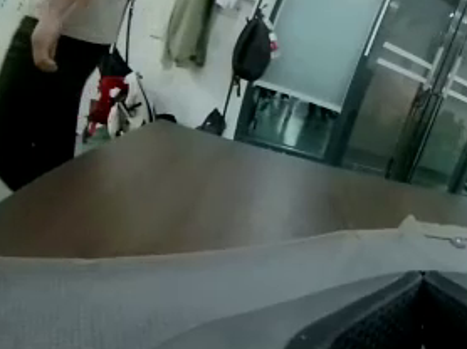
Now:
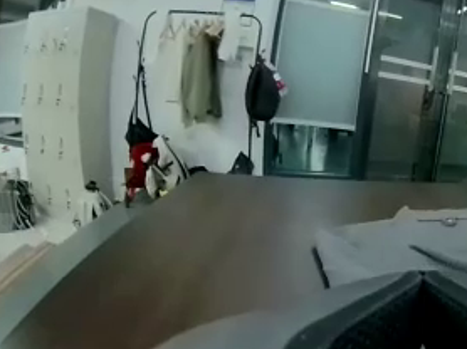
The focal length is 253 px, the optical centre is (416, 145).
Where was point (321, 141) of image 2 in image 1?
[300, 116]
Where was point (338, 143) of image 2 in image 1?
[316, 121]
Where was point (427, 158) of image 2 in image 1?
[406, 157]
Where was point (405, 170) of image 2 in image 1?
[381, 164]
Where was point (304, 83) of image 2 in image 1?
[299, 50]
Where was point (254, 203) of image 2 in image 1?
[225, 170]
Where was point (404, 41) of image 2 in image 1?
[410, 33]
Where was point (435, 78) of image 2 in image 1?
[433, 78]
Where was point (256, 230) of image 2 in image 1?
[220, 216]
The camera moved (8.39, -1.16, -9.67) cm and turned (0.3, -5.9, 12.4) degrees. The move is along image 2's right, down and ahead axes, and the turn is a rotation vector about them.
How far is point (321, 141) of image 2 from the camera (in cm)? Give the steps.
In image 1: (300, 116)
Lens distortion: too large to triangulate
Depth by eye ≈ 259.3 cm
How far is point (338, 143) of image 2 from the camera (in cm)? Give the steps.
In image 1: (316, 121)
Lens distortion: small
Without the rotation = (316, 121) rotated by (-0.3, 5.9, -12.4) degrees = (342, 142)
Parallax in x = 342 − 338 = 4 px, too small to triangulate
Depth by eye ≈ 264.5 cm
